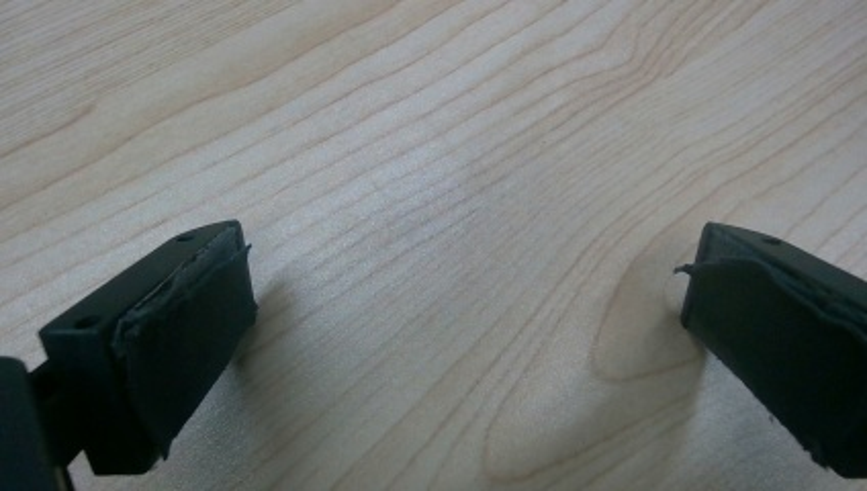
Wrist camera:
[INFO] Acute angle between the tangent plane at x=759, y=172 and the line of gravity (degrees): 90
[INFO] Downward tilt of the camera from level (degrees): 69
